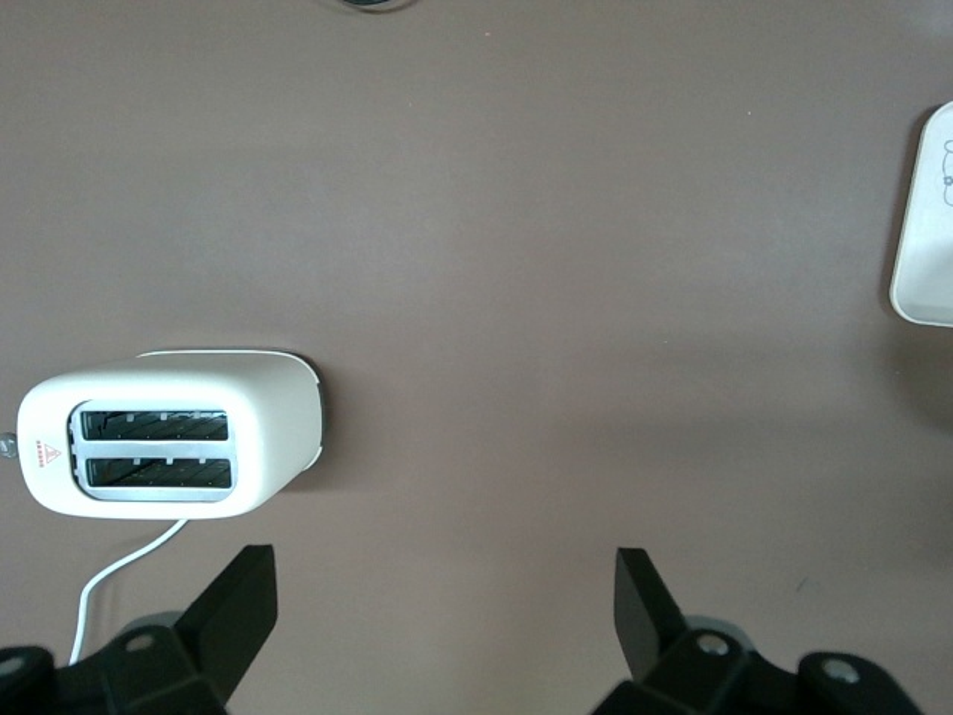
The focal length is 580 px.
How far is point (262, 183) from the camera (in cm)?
60.8
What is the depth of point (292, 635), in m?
0.674
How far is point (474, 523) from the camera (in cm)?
64.6
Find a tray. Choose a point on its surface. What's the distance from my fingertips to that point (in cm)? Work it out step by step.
Where the fingertips would meet: at (444, 582), depth ≈ 16.4 cm
Tray: at (926, 224), depth ≈ 58.3 cm
Ahead = object depth − fingertip depth = 58.3 − 16.4 = 41.9 cm
Right of the fingertips ≈ 46.4 cm
Down from the fingertips ≈ -20.5 cm
Distance = √(ahead² + right² + down²) = √(41.9² + 46.4² + (-20.5)²) = 65.8 cm
